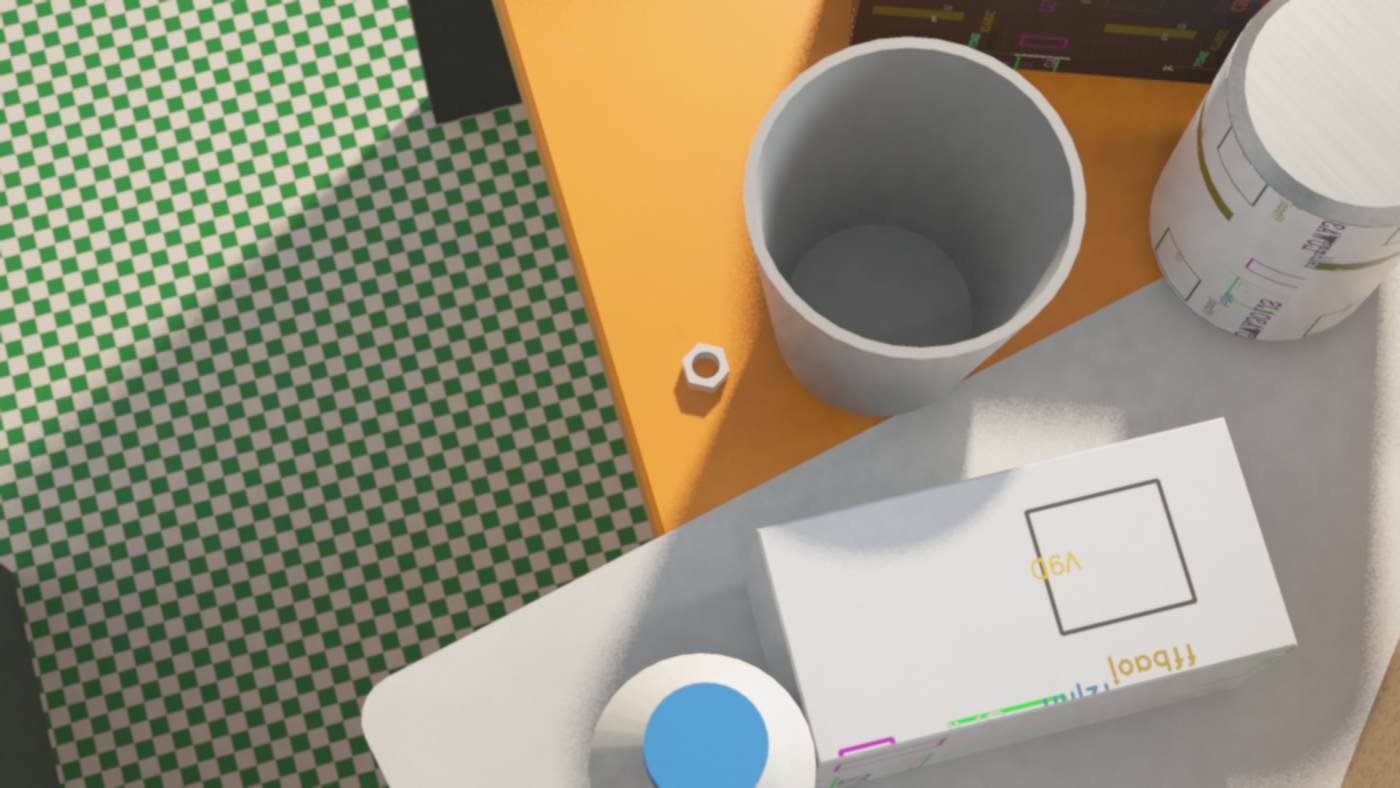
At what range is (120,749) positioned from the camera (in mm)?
1400

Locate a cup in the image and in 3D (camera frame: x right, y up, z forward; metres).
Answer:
(908, 218), at (0.065, 0.054, 0.729)

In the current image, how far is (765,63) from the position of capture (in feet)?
2.476

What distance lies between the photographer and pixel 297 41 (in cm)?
153.1

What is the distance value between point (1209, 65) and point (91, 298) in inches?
36.06

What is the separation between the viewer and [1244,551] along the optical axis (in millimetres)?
639

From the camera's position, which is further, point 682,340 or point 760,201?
point 682,340

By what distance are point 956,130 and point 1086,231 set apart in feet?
0.281

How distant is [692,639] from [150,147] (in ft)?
2.984

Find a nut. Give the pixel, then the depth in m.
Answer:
[710, 354], 0.722 m

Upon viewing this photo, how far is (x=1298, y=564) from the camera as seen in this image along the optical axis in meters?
0.712

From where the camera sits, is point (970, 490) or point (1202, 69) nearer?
point (970, 490)

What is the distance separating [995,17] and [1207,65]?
0.242ft

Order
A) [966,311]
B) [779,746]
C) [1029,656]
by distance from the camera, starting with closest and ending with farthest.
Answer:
[779,746]
[1029,656]
[966,311]

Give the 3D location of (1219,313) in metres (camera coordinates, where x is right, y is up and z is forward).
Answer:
(0.158, 0.025, 0.718)

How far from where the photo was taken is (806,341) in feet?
2.133

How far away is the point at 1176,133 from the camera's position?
2.466 feet

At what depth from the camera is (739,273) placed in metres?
0.735

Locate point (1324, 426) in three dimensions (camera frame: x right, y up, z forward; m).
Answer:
(0.192, -0.010, 0.725)
